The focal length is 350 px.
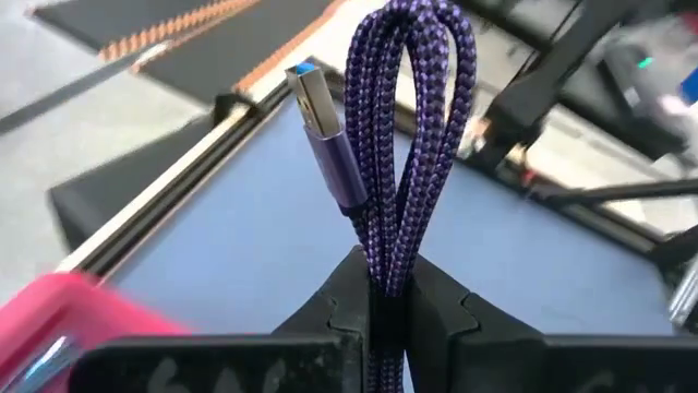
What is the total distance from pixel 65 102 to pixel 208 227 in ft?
5.19

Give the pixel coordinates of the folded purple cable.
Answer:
(409, 142)

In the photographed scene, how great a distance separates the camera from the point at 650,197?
574 mm

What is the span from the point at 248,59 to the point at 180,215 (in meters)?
1.84

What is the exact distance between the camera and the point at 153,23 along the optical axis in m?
1.99

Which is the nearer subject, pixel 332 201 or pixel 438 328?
pixel 438 328

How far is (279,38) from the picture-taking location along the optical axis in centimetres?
223.9

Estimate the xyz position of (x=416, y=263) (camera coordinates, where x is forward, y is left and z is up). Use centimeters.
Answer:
(8.8, -1.6, -1.6)

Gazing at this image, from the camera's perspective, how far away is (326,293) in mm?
73

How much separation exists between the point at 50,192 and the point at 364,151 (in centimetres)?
94.4

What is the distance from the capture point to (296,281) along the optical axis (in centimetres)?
42.1

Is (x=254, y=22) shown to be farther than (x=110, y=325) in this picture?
Yes

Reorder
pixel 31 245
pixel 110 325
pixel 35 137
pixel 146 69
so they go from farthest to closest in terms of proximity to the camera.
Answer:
pixel 146 69 > pixel 35 137 > pixel 31 245 > pixel 110 325

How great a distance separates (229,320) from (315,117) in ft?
1.15

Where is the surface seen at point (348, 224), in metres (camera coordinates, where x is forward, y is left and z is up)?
(0.492, 0.005, -0.034)

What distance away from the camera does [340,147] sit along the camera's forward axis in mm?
80

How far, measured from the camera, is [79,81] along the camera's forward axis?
1.60m

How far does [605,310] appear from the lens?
1.741ft
